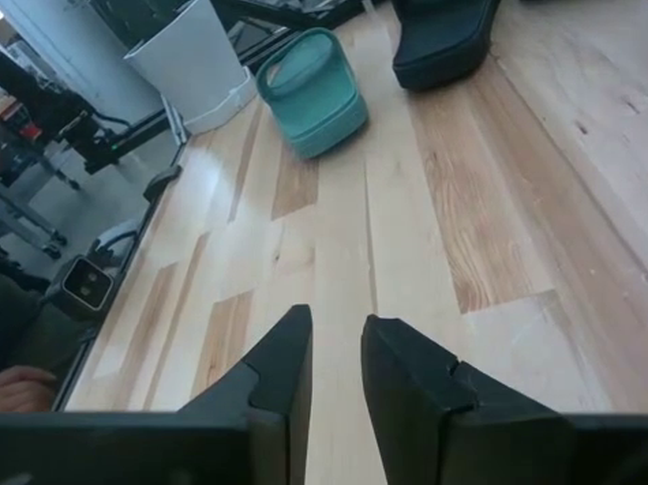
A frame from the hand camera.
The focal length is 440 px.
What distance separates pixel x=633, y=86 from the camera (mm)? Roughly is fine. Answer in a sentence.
The depth is 275 mm.
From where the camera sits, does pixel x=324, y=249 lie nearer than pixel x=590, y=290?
No
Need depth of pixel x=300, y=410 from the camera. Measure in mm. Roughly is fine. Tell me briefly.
73 mm, roughly.
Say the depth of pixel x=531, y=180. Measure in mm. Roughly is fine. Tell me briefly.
266 mm, roughly.
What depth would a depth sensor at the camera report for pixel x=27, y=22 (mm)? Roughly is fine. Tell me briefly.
Roughly 3178 mm.
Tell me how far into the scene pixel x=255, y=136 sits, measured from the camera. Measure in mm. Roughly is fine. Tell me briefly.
Looks like 523 mm.
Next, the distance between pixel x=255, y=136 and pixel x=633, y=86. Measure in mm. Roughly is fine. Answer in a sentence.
That's roughly 365 mm.
